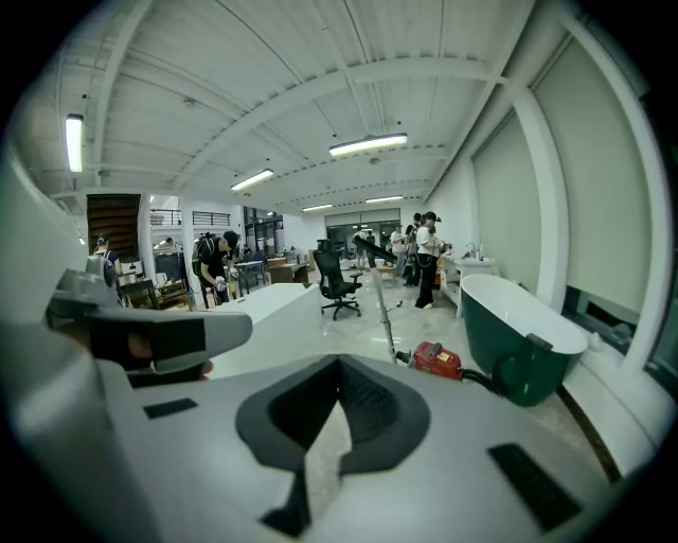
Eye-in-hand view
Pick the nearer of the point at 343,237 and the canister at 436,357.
The canister at 436,357, I think.
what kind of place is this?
a large indoor workshop or showroom-like space
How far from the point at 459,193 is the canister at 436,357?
About 3.34 m.
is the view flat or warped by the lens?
warped, with a fisheye look and dark corners
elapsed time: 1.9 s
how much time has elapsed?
1.9 s
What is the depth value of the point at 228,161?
Looks like 2.35 m.
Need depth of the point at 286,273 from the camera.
I'd estimate 2.92 m.
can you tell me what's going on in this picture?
a wide fisheye view past a grey gripper shows a big white room with several people standing around, a black office chair, a red vacuum-like machine and a green and white bathtub.
